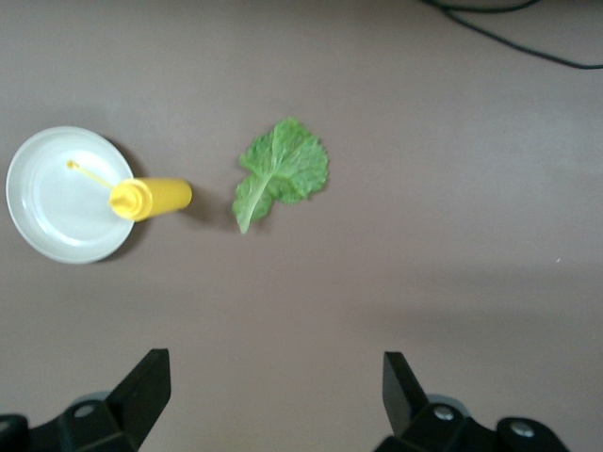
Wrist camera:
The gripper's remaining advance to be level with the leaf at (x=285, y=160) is 37.4 cm.
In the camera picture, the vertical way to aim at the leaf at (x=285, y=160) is up.
